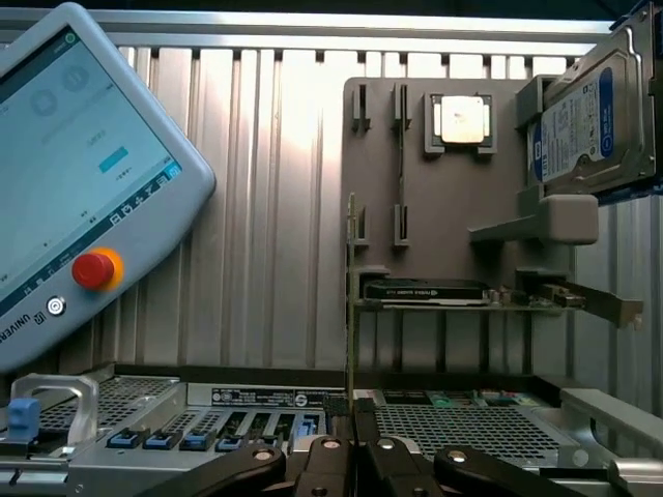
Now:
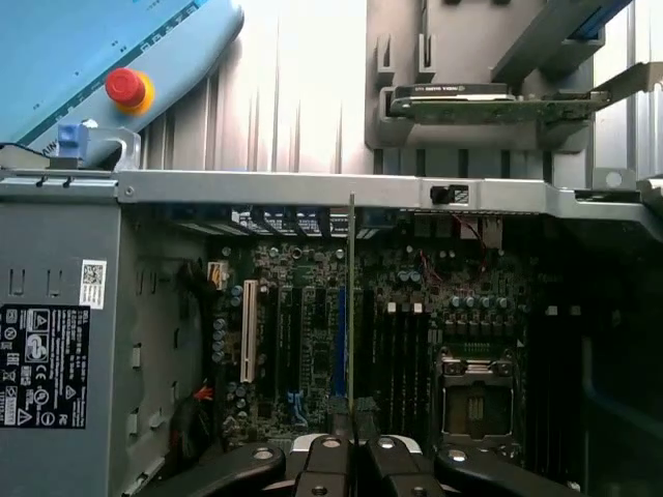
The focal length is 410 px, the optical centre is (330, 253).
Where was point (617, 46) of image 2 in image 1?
hidden
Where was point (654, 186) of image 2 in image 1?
[621, 474]
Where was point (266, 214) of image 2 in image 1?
hidden
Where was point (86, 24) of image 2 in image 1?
[55, 192]
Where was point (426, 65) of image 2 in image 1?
[401, 237]
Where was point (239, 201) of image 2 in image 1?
out of view
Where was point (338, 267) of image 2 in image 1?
hidden
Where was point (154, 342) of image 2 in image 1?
out of view
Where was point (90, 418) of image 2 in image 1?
out of view
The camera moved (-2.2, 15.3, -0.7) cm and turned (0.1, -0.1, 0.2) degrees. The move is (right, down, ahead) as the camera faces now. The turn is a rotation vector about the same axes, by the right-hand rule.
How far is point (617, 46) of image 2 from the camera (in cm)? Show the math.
Match in image 1: hidden, so can't triangulate
Depth by eye: about 39.0 cm
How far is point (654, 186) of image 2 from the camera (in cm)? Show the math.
Match in image 1: (621, 474)
Lens distortion: small
Corrected for the turn = (621, 474) rotated by (-0.1, 0.1, -0.2) degrees = (623, 474)
Disparity in y = 474 - 186 = 288 px
Pixels from centre = 474 - 253 = 221 px
Depth = (focal length * move down - pixels from centre * move ahead) / disparity = (410 * 15.3 - 221 * (-0.7)) / 288 = (6273 - (-154.7)) / 288 = 6427.7 / 288 = 22.3 cm
